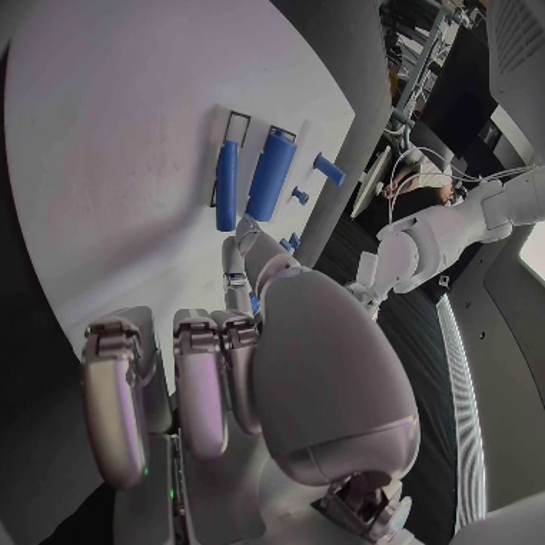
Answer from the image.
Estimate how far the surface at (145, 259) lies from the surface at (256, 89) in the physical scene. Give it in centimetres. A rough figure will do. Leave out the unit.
13

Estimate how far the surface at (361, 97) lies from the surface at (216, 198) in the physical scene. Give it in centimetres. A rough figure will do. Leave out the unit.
31

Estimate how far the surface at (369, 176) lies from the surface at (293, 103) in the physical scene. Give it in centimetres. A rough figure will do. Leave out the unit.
138

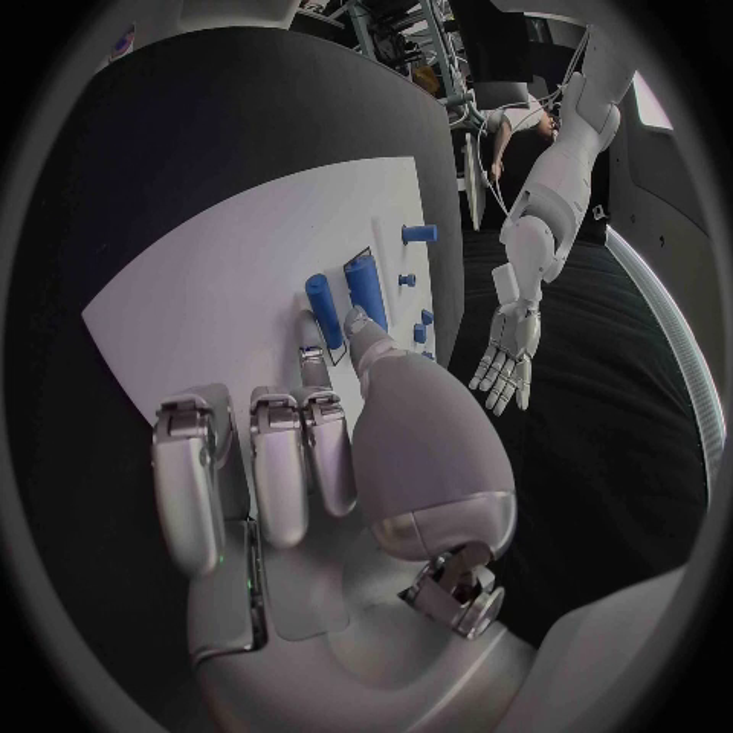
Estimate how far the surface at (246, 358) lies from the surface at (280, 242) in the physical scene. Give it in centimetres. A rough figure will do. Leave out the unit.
7

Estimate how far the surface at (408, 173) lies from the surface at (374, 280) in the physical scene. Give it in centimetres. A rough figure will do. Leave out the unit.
20

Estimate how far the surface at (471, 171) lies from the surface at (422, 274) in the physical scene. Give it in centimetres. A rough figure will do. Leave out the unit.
128

